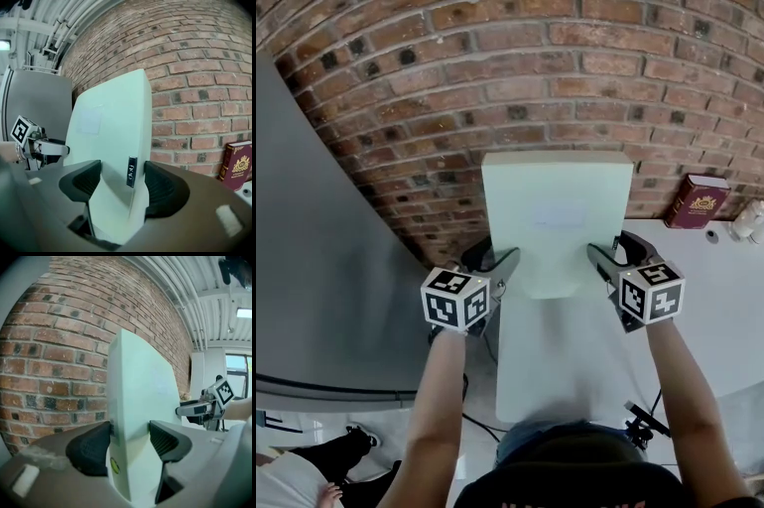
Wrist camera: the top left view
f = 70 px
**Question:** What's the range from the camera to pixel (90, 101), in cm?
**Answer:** About 12.8 cm from the camera.

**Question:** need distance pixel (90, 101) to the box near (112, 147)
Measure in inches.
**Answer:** ~3.7 in

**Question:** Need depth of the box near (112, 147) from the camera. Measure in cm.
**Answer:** Estimated at 9.6 cm.

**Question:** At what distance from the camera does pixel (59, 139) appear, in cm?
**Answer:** 41.9 cm, roughly.

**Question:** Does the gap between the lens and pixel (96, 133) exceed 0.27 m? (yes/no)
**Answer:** No.

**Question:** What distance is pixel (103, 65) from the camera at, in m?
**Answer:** Roughly 0.385 m.

